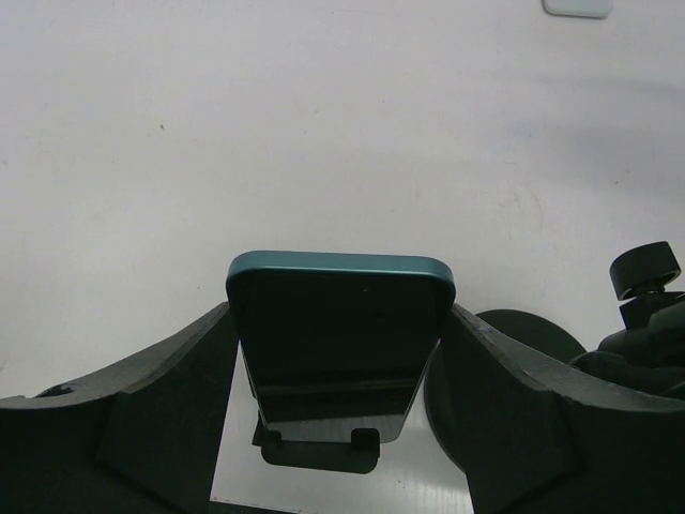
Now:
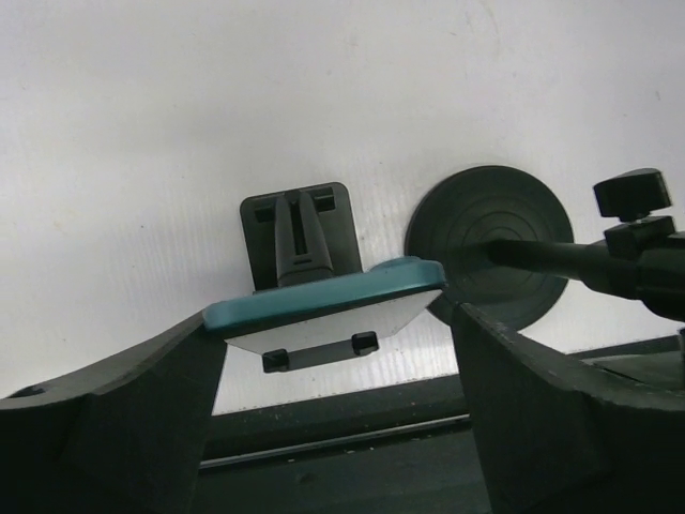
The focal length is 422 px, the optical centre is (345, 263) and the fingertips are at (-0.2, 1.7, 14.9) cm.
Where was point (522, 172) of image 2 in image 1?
[555, 326]
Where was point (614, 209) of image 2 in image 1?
[628, 281]
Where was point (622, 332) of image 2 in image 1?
out of view
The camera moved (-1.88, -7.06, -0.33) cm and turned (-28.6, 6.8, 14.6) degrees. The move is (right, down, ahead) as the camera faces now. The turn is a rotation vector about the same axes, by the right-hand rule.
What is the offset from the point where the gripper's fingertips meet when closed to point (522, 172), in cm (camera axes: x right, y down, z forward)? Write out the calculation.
Match in image 1: (555, 326)
Lens distortion: small
Without the rotation = (555, 326) rotated by (28.6, -6.8, -14.6) degrees = (491, 60)
Shift in y = 60 - 172 = -112 px
Pixels from centre = 60 - 263 = -203 px
Depth = (focal length * move down - pixels from centre * move ahead) / shift = (422 * (-7.06) - (-203) * (-0.33)) / (-112) = (-2979.32 - 66.99) / (-112) = -3046.31 / (-112) = 27.2 cm
Right of the camera ≈ 11.6 cm
Down from the camera ≈ -5.9 cm
Offset = (right, down, depth) - fingertips = (11.6, -5.9, 27.2) - (-0.2, 1.7, 14.9) = (11.8, -7.6, 12.3) cm
Between the fingers? no
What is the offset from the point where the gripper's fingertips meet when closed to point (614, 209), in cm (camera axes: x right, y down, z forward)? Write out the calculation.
Match in image 1: (628, 281)
Lens distortion: small
Without the rotation = (628, 281) rotated by (28.6, -6.8, -14.6) degrees = (563, -11)
Shift in y = -11 - 209 = -220 px
Pixels from centre = -11 - 263 = -274 px
Depth = (focal length * move down - pixels from centre * move ahead) / shift = (422 * (-7.06) - (-274) * (-0.33)) / (-220) = (-2979.32 - 90.42) / (-220) = -3069.74 / (-220) = 14.0 cm
Right of the camera ≈ 9.1 cm
Down from the camera ≈ -1.8 cm
Offset = (right, down, depth) - fingertips = (9.1, -1.8, 14.0) - (-0.2, 1.7, 14.9) = (9.3, -3.5, -0.9) cm
Between the fingers? no
